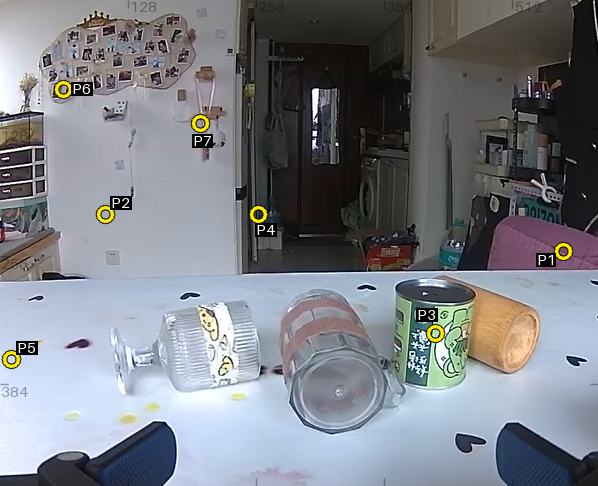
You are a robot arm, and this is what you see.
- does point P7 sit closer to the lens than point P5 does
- No.
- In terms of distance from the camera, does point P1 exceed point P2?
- No.
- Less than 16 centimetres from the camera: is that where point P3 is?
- No.
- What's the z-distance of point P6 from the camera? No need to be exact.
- 241 centimetres.
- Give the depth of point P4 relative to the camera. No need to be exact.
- 409 centimetres.
